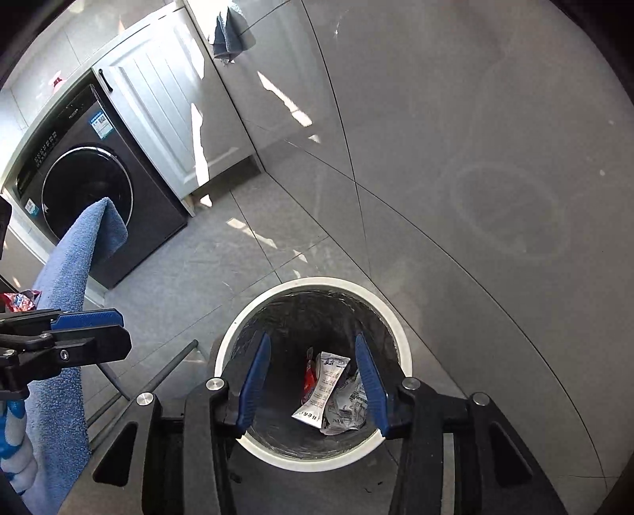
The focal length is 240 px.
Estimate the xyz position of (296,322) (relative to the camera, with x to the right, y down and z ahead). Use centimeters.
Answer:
(-2.7, 7.5, 38.7)

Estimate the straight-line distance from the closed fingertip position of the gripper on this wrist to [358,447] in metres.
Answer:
0.169

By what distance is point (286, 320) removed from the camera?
377 mm

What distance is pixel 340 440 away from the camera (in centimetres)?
30.4

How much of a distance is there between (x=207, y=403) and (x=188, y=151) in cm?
104.6

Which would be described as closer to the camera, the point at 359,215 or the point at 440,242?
the point at 440,242

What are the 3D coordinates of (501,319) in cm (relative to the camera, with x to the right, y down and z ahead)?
(21.1, 4.8, 20.9)

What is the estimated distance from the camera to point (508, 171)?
0.119 metres

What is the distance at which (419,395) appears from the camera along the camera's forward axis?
0.068m

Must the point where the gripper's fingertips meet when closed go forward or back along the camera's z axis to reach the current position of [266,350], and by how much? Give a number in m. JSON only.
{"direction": "back", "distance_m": 0.023}

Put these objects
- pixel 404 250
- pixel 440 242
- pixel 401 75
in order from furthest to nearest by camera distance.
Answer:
pixel 404 250
pixel 440 242
pixel 401 75

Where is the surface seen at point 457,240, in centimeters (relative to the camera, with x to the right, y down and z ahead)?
(15.4, -3.7, 22.4)

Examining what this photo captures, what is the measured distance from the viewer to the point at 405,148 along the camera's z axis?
0.210 metres

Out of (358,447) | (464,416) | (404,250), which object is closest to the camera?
(464,416)

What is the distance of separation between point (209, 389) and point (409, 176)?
0.264 metres

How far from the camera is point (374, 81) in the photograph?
173 mm

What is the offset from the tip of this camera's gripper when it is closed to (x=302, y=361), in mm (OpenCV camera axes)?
(-20, 122, 306)

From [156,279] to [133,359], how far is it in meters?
0.352

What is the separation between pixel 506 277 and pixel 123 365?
1.095 m

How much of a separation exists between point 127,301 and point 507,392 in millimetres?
1272

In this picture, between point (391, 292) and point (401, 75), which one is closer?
point (401, 75)

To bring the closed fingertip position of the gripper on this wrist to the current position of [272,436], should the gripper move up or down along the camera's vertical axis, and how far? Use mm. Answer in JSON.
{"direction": "down", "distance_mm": 175}

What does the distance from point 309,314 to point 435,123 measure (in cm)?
31.3

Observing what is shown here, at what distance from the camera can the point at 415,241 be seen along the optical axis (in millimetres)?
313

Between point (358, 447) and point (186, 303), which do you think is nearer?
point (358, 447)

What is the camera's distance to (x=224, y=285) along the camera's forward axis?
0.747m

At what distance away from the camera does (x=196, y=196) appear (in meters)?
1.083
